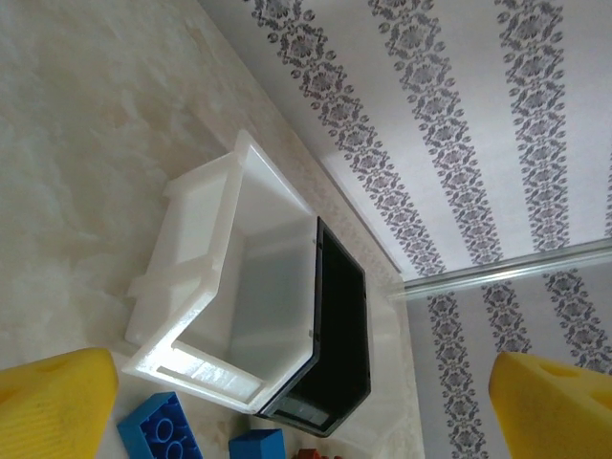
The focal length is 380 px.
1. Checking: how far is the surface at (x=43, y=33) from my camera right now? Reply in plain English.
Maybe 0.250 m.
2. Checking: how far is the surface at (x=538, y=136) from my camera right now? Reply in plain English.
Maybe 0.602 m.
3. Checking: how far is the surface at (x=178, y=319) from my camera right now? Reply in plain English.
Maybe 0.209 m.
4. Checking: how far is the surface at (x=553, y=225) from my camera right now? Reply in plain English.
Maybe 0.784 m.
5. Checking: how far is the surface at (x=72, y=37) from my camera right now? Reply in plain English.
Maybe 0.268 m.
